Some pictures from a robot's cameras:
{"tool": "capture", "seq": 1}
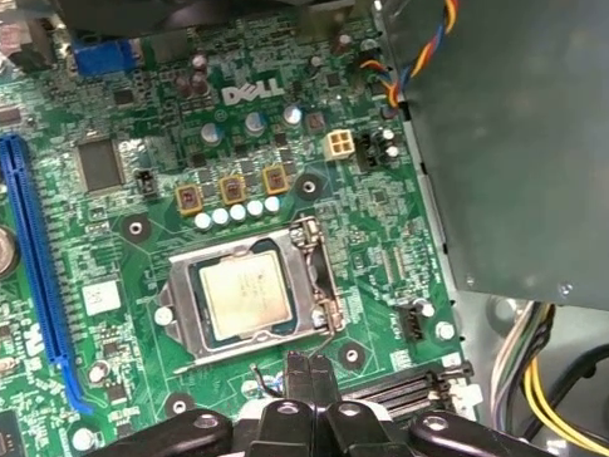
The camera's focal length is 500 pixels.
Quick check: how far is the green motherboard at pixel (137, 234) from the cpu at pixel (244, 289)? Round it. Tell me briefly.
Just about 5 cm.
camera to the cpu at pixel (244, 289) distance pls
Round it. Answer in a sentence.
That's 20 cm.
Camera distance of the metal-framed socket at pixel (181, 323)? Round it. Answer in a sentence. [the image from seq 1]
I'd say 20 cm.
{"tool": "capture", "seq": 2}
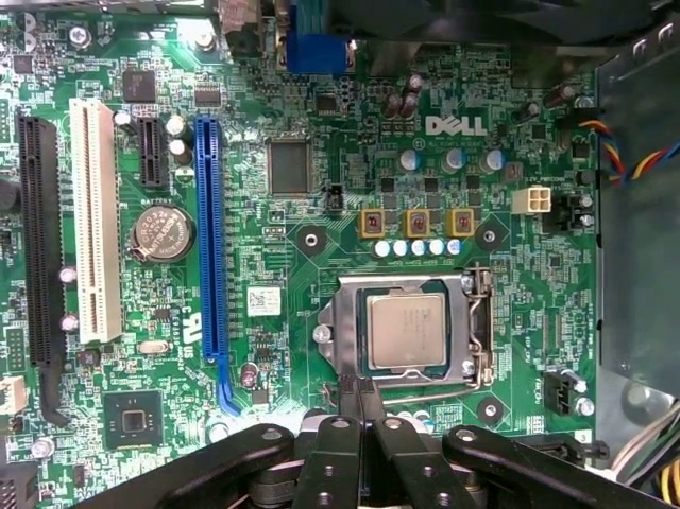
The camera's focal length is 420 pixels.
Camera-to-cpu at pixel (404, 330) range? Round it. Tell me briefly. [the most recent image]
Depth: 17 cm.
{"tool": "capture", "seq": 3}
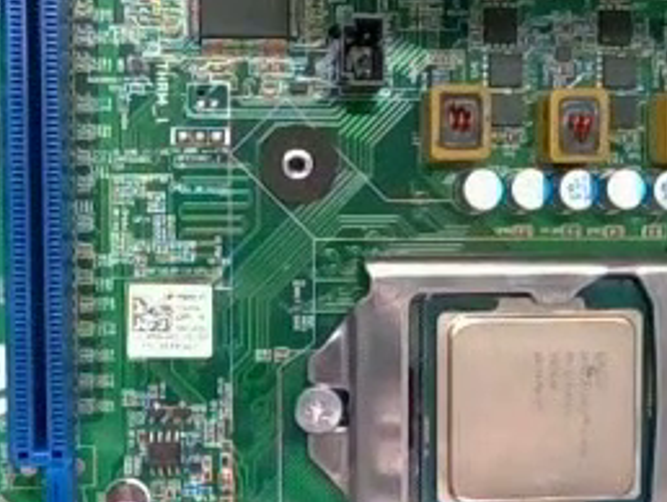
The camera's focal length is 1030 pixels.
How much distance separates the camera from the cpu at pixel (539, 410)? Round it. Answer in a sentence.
The camera is 16 cm from the cpu at pixel (539, 410).
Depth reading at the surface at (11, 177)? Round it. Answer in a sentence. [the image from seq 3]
That's 14 cm.
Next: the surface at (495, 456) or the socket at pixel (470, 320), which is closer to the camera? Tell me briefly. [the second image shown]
The surface at (495, 456), I think.
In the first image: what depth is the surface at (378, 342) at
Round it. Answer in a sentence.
The depth is 22 cm.
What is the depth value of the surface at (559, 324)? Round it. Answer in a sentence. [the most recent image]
It's about 16 cm away.
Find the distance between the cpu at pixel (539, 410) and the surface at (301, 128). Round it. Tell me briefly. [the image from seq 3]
Around 6 cm.
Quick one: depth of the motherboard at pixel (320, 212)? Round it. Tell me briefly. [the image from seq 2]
17 cm from the camera.
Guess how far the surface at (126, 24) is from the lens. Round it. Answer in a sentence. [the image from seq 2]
It's roughly 16 cm from the lens.
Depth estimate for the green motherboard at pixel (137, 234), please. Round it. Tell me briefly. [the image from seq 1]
Roughly 20 cm from the viewpoint.
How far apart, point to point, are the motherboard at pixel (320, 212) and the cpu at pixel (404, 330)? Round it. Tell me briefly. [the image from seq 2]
roughly 6 cm
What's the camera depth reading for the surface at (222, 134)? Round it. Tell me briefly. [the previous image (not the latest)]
Roughly 17 cm from the viewpoint.
